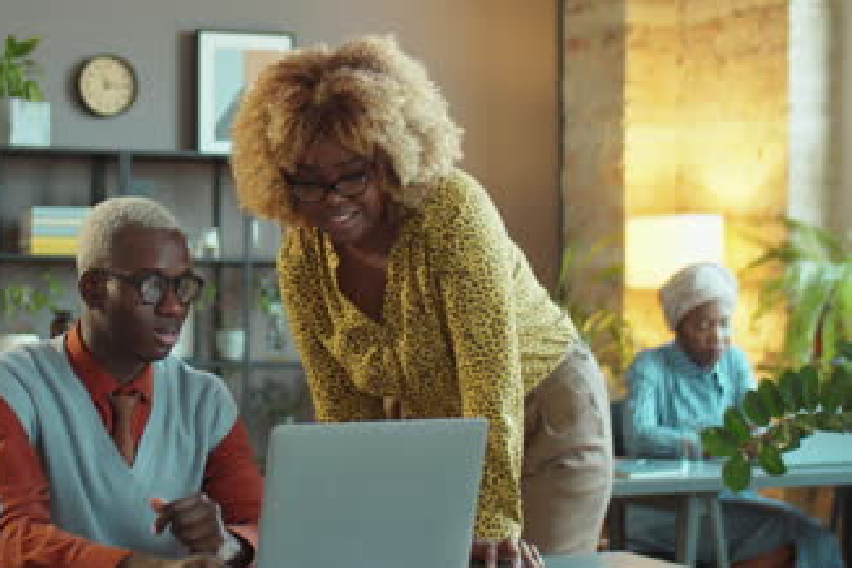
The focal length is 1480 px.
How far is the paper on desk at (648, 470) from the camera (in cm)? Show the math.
Edges: (616, 469), (689, 469)
Real size ≈ 20.9 cm
Apparent size = 689 − 616 = 73 px
Distance from the camera = focal length × real size ÷ apparent size = 1480 × 20.9 ÷ 73 = 423.7 cm
